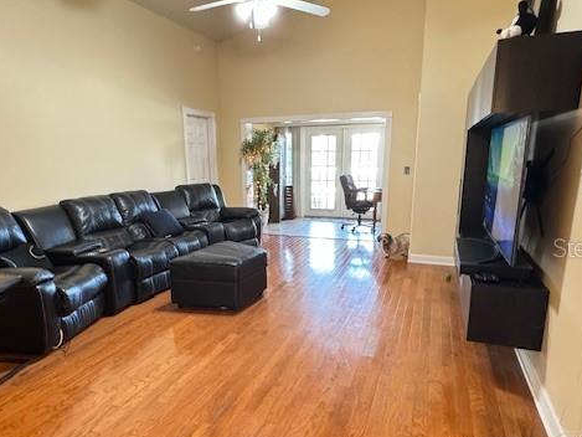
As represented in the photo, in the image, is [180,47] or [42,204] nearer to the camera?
[42,204]

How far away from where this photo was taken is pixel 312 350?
9.29 feet

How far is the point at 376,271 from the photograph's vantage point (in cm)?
491

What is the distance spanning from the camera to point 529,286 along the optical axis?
7.54 ft

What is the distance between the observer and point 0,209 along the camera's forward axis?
324cm

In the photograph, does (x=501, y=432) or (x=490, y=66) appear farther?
(x=490, y=66)

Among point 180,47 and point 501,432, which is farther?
point 180,47

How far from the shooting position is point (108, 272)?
3350 mm

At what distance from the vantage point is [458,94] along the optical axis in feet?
16.1

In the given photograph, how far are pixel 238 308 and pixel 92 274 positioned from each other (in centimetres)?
124

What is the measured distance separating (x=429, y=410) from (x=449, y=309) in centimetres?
164

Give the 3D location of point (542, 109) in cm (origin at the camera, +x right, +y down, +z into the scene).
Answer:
(126, -54, 213)

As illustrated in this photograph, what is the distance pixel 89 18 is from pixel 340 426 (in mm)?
4747

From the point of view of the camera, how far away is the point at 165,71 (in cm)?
578

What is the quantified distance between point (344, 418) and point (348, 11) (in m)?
5.72

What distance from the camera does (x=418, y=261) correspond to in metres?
5.32

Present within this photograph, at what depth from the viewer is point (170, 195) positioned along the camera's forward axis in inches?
212

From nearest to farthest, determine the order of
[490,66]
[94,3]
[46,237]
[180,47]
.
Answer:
[490,66]
[46,237]
[94,3]
[180,47]

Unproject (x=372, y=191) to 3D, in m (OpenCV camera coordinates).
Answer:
(1.51, -0.48, 7.62)

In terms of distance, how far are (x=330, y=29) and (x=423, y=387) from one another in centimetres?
541

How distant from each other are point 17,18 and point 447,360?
4.56m

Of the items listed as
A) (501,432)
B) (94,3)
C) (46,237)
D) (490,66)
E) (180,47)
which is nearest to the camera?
(501,432)

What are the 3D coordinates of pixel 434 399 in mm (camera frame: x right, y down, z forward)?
(821, 1036, 2278)
